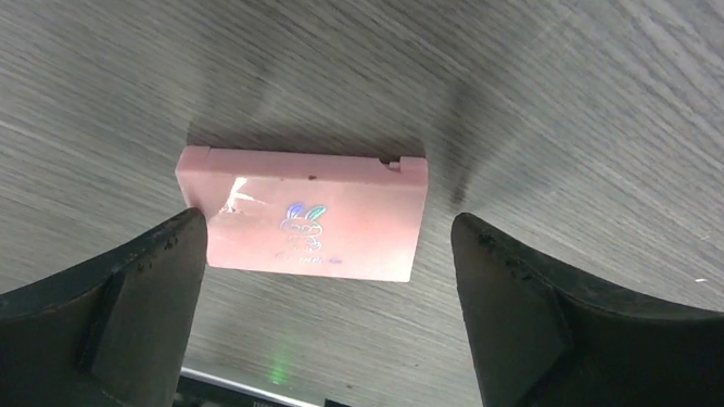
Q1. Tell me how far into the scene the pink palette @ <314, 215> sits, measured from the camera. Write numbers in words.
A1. Six inches.

